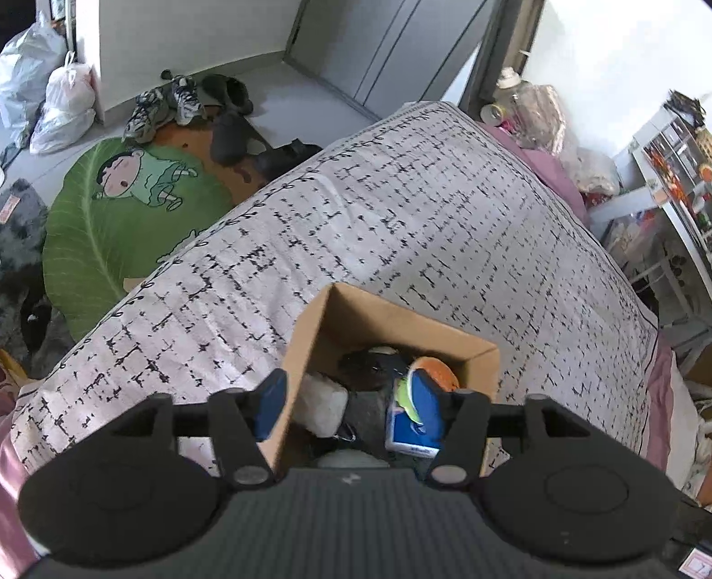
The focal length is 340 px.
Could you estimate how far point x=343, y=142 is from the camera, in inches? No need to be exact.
19 in
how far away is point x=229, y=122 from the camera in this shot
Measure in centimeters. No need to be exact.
98 cm
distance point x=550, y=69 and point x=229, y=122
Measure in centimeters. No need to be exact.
110 cm
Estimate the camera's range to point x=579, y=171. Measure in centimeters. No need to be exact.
75 cm
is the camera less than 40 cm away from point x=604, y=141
no
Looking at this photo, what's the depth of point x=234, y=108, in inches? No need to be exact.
41 in
